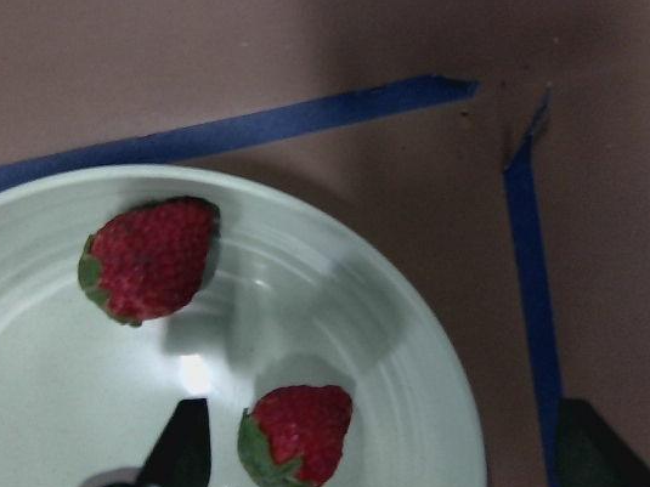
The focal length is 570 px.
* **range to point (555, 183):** 189 mm.
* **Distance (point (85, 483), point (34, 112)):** 123 mm.
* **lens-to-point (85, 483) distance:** 193 mm.
